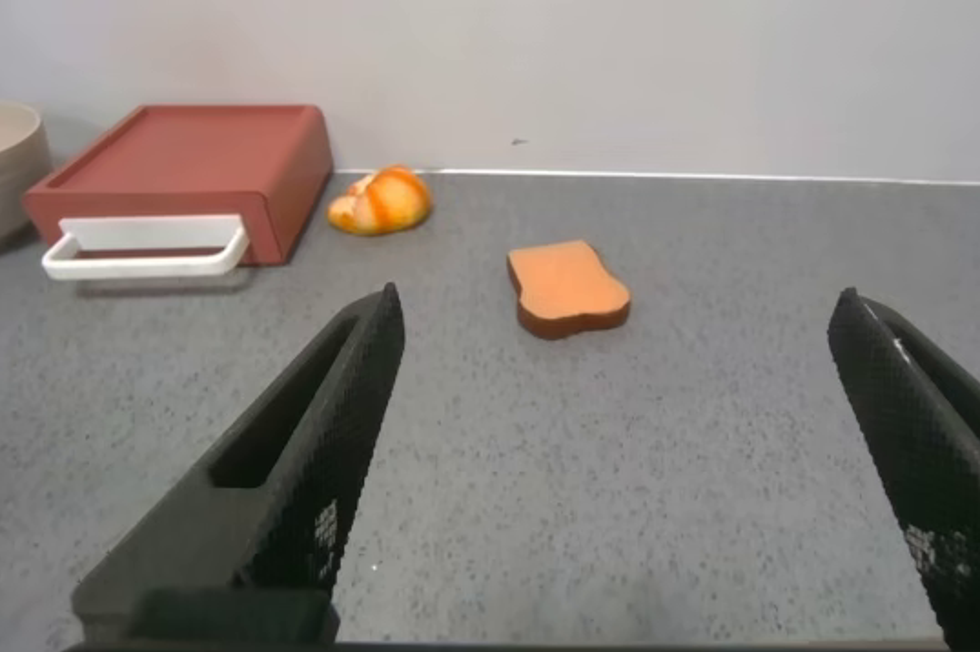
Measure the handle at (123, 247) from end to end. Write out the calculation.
Actual size ≈ 15.9 cm
Opposite edges: (47, 249), (246, 244)
Apparent size = √((246 - 47)² + (249 - 244)²) = 199 px
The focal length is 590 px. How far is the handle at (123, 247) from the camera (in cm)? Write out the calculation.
Depth = focal length · actual size / apparent size = 590 · 15.9 / 199 = 47.1 cm
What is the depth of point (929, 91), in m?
0.696
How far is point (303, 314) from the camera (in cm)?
50.8
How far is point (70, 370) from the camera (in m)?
0.446
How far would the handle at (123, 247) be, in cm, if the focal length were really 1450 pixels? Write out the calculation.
Depth = focal length · actual size / apparent size = 1450 · 15.9 / 199 = 115.9 cm
